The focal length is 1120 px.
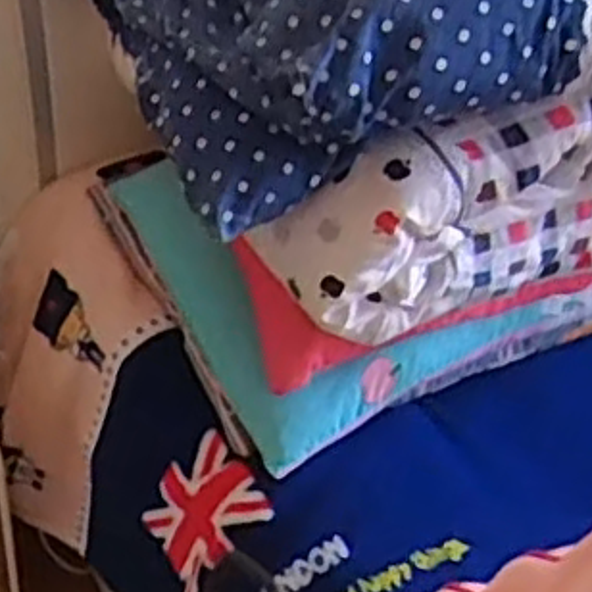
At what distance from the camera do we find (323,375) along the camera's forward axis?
3.379 feet

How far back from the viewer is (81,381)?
1197 millimetres

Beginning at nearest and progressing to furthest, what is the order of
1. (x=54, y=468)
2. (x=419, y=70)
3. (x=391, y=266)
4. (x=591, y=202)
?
(x=419, y=70) < (x=391, y=266) < (x=591, y=202) < (x=54, y=468)

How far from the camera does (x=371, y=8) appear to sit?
0.769 m

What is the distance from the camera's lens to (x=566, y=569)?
35.1cm

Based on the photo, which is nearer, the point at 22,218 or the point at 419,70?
the point at 419,70

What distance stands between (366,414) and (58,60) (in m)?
0.511

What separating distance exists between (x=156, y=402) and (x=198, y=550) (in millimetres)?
178

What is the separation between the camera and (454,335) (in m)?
1.080

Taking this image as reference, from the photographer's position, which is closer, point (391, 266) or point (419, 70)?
point (419, 70)

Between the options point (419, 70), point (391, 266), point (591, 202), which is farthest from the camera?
point (591, 202)

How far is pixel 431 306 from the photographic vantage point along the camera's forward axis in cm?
95.3

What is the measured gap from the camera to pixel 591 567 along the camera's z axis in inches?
13.20

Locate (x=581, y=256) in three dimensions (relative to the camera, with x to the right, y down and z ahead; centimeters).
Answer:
(25.4, -3.5, 104.1)

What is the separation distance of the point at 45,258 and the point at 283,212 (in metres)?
0.487

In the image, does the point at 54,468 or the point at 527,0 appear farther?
the point at 54,468

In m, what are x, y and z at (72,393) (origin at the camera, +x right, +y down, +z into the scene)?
(-0.246, 0.107, 1.209)

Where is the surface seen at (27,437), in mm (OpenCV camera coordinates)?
(-306, 162, 1254)

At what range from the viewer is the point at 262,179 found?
842 mm

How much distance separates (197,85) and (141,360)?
36.6 centimetres

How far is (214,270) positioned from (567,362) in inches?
15.70

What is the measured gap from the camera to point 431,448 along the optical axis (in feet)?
3.552

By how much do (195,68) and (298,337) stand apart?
269 millimetres
